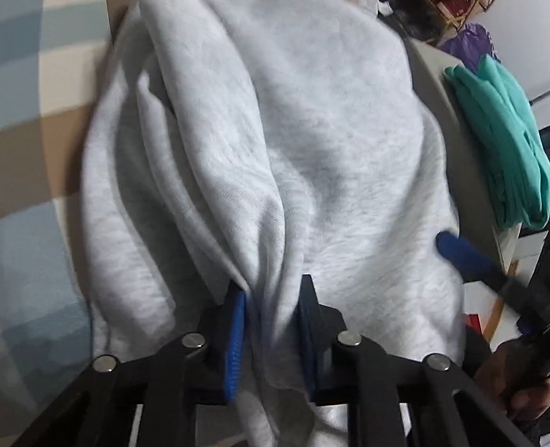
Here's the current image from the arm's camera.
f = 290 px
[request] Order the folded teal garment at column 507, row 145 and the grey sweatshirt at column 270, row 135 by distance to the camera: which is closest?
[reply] The grey sweatshirt is nearer.
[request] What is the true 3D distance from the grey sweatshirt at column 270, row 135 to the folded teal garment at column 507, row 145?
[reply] Somewhere around 38.8 cm.
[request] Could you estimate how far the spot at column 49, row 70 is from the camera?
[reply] The camera is 12.3 cm from the spot at column 49, row 70.
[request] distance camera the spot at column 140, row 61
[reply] 13.1 cm or so.
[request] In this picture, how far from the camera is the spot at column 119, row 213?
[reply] Somewhere near 12.0 cm.
